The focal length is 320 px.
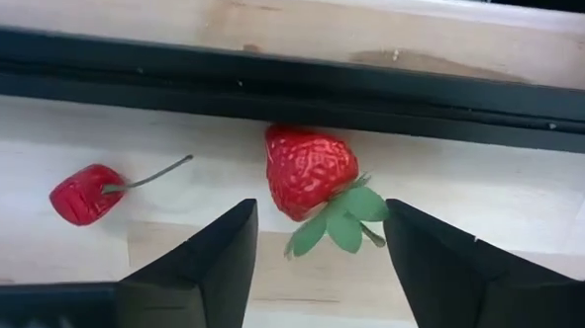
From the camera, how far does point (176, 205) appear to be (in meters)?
0.14

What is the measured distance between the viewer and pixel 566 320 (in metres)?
0.05

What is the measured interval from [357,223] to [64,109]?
11.4 cm

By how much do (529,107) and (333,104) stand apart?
6.5 cm

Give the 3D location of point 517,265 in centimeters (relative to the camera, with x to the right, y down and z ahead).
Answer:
(4.5, 2.0, 6.4)

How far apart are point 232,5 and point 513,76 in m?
0.10

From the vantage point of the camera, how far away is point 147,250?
144 millimetres

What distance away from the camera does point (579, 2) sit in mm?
115

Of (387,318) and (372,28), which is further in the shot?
(387,318)

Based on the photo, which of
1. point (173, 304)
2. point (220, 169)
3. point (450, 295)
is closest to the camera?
point (173, 304)

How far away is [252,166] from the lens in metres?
0.13

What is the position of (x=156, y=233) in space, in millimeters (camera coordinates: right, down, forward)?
(-58, 30, 141)

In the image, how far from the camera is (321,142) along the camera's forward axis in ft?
0.34

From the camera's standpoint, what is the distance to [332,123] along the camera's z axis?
0.11 metres

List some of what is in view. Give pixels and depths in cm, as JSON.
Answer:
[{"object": "red strawberry", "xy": [310, 169], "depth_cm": 10.2}, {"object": "small red berry", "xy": [82, 195], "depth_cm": 11.7}]

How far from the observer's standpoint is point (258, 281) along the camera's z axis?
5.87 inches

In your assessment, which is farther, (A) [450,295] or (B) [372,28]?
(B) [372,28]

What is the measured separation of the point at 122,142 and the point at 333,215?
8.6 cm
